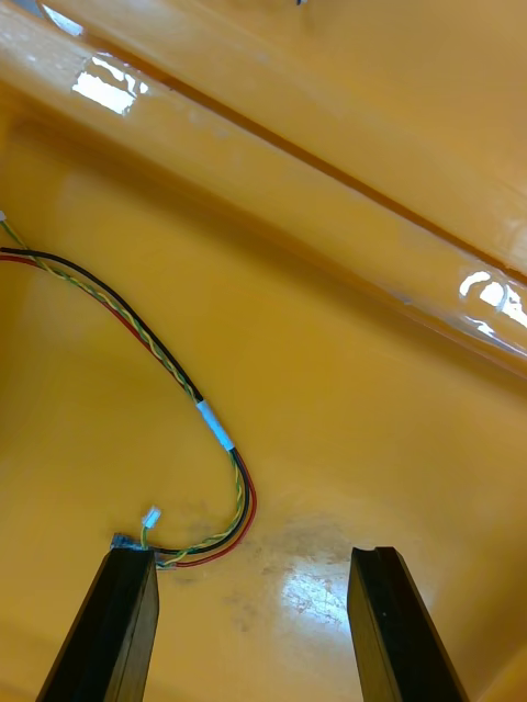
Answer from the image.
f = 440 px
Say the depth of point [227, 138]. 95 mm
In this picture, how far from the camera is point [473, 78]? 146 mm
Tell me how far into the scene point [422, 238] sits, measured from the camera. 98 mm
Taking depth into account, what's the distance between point [80, 349] and point [473, 78]? 175 mm
Quick one: depth of point [425, 485]? 188 mm
does the camera sit more than 300 mm from point [214, 256] no
Tell me which of point [202, 26] and point [80, 349] is more distant from the lens. point [80, 349]
What's the spatial distance between point [202, 26] and point [422, 238]? 65 mm
